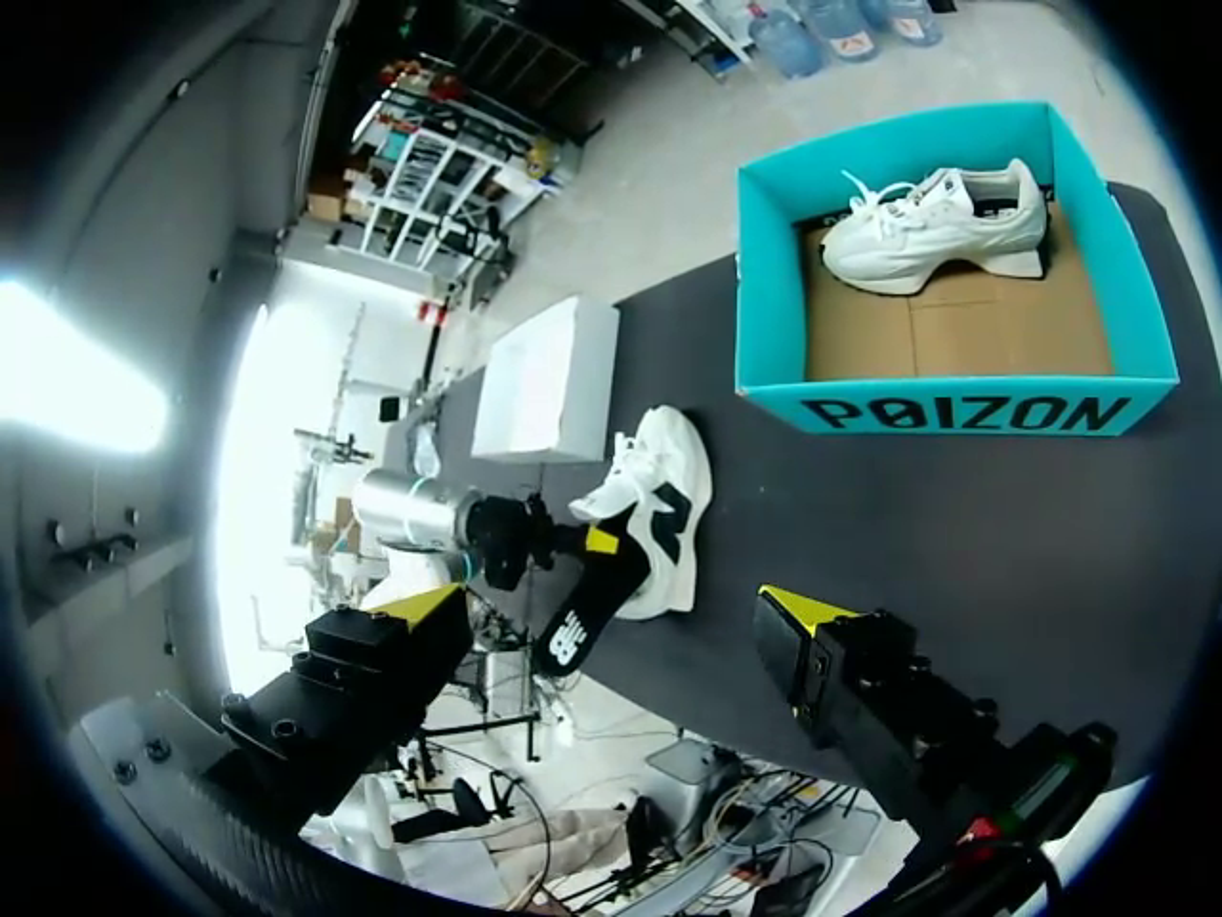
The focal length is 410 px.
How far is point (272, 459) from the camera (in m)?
3.31
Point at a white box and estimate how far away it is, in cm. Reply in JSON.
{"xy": [545, 400], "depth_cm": 88.2}
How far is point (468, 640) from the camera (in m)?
0.11
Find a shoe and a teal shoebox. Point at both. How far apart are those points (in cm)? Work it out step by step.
Shoe: pixel (659, 476), depth ≈ 51.1 cm
Teal shoebox: pixel (905, 362), depth ≈ 34.5 cm
Gap in the image plane ≈ 28.6 cm
Depth gap = 51.1 − 34.5 = 16.6 cm
Distance = √(gap in the image plane² + depth gap²) = √(28.6² + 16.6²) = 33.1 cm
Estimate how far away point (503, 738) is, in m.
2.25
